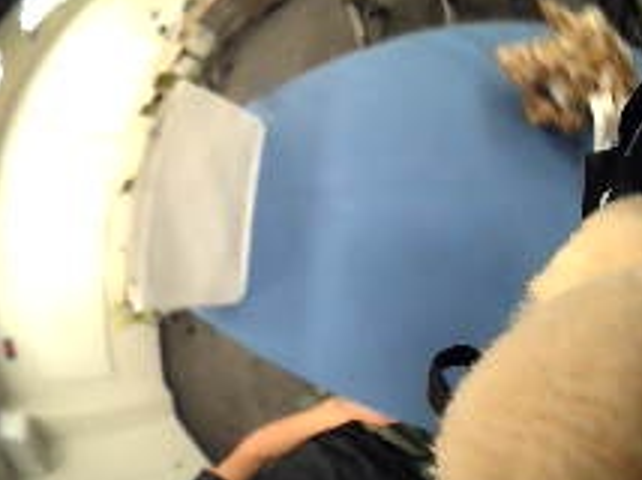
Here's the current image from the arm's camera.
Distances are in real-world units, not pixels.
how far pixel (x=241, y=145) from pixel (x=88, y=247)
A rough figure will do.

The real-world distance between pixel (x=241, y=145) and pixel (x=88, y=247) is approximately 2893mm.

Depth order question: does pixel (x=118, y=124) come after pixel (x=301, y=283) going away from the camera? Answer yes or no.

Yes.

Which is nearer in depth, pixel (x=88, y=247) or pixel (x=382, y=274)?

Measured from the camera, the closer of pixel (x=88, y=247) and pixel (x=382, y=274) is pixel (x=382, y=274).

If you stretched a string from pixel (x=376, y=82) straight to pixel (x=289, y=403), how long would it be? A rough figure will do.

Between pixel (x=376, y=82) and pixel (x=289, y=403), the distance is 1574mm.

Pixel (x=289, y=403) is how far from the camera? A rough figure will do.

Seen from the camera, pixel (x=289, y=403) lies at a depth of 1235mm.

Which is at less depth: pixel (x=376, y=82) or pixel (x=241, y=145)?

Between pixel (x=376, y=82) and pixel (x=241, y=145), the one closer to the camera is pixel (x=376, y=82).

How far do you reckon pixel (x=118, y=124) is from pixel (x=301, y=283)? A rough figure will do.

As the crow flies, pixel (x=118, y=124) to pixel (x=301, y=283) is 3341mm.

